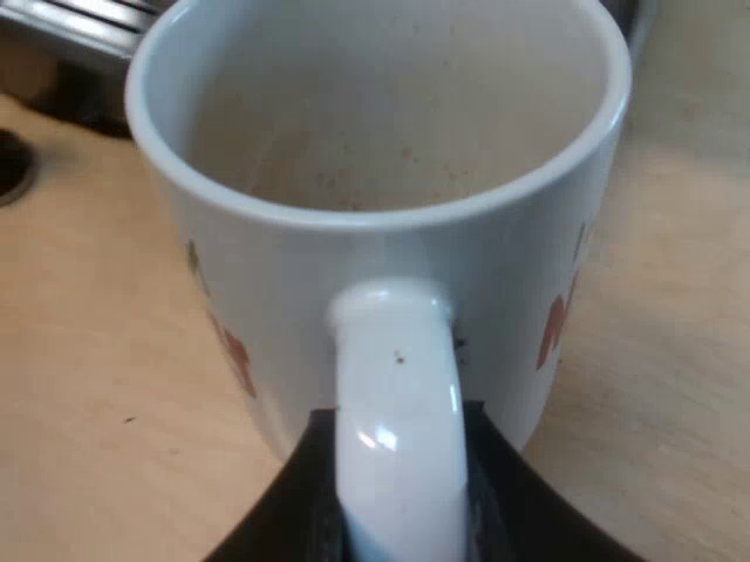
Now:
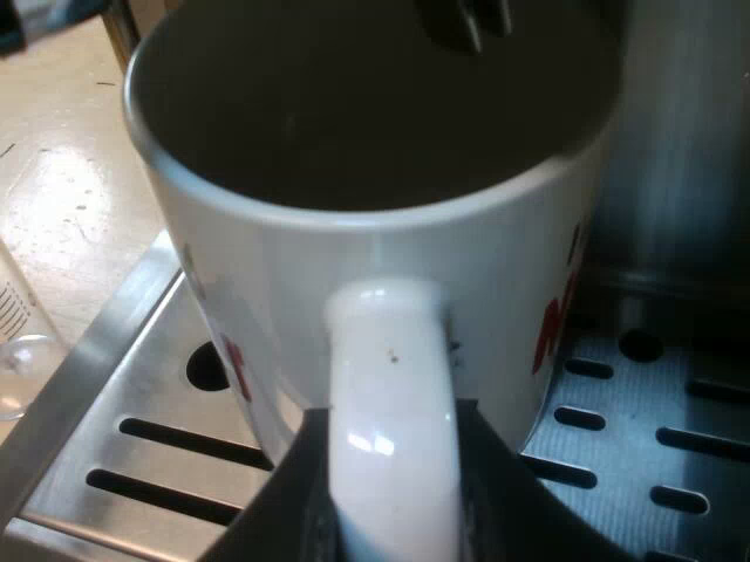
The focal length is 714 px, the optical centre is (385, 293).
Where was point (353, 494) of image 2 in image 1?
moved
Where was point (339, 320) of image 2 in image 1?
moved
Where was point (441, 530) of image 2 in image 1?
moved
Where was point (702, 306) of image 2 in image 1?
out of view
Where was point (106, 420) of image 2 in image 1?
out of view
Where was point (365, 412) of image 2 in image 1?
moved
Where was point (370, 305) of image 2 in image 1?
moved
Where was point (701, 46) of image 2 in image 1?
out of view
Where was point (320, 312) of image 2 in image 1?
moved
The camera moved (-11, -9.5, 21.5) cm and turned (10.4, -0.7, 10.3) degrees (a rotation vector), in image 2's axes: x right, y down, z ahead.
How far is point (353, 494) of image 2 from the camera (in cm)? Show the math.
Same point in image 1: it moved, so can't triangulate
Estimated depth ~ 8.5 cm
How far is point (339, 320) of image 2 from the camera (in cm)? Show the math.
Same point in image 1: it moved, so can't triangulate
Estimated depth ~ 10.3 cm
